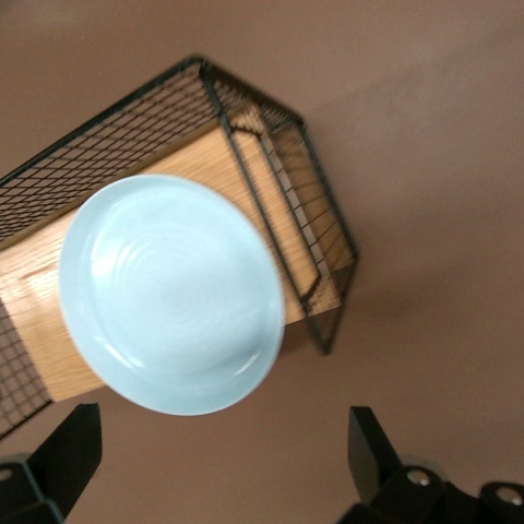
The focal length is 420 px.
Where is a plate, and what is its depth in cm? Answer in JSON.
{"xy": [173, 295], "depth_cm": 31.4}
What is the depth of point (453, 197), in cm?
40.3
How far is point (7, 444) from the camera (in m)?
0.665
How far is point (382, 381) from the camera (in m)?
0.463
